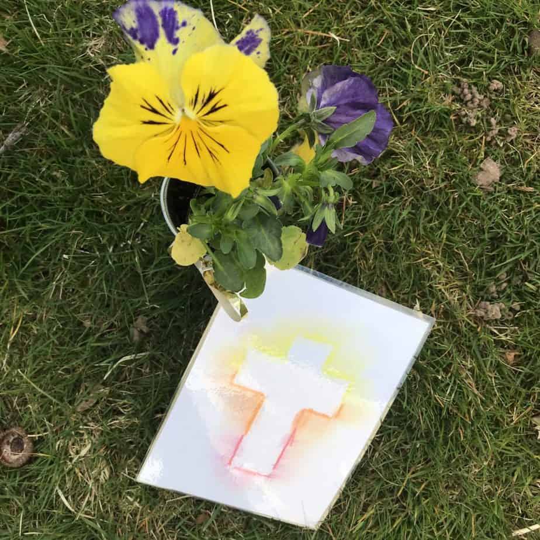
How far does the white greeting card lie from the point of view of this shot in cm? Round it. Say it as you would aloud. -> Fifty centimetres
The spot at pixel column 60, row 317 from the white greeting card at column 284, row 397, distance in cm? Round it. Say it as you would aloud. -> Thirteen centimetres
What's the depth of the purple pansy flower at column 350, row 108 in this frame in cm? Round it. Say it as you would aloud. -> Forty centimetres
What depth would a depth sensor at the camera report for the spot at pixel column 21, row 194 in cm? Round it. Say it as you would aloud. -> Forty-nine centimetres
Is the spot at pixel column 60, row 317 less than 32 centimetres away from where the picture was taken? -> Nope
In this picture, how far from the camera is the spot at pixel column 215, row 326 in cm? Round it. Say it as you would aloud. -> Forty-eight centimetres
